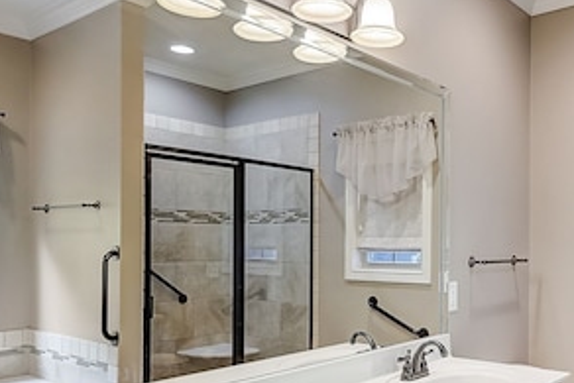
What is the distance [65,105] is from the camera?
1474mm

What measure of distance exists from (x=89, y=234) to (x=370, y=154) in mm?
1067

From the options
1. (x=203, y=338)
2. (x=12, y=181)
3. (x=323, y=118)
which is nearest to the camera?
(x=12, y=181)

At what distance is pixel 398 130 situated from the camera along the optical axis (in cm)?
227

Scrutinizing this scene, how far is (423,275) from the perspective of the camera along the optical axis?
2290mm

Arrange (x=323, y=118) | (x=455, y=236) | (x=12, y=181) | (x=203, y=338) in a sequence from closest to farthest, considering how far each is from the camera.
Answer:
(x=12, y=181) < (x=203, y=338) < (x=323, y=118) < (x=455, y=236)

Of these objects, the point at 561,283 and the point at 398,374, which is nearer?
the point at 398,374

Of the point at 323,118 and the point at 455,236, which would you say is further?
the point at 455,236

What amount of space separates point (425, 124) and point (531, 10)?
1.16 m

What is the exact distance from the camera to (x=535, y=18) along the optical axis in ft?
9.80

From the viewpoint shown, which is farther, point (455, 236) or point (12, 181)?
point (455, 236)

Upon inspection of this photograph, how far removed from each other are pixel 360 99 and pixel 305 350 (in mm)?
907

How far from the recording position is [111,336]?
1.49 metres

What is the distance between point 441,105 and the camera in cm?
241

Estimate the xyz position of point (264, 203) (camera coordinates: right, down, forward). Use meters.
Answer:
(-0.06, 0.04, 1.88)

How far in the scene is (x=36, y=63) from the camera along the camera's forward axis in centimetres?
143

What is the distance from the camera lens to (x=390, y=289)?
220 centimetres

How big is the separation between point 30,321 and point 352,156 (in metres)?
1.15

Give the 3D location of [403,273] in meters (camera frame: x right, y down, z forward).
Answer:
(0.46, 0.32, 2.24)

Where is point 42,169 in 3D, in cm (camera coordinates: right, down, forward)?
(-51, -4, 142)

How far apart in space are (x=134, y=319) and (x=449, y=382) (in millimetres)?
1125

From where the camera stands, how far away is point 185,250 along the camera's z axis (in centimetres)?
166

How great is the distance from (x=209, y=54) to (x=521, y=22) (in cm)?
192
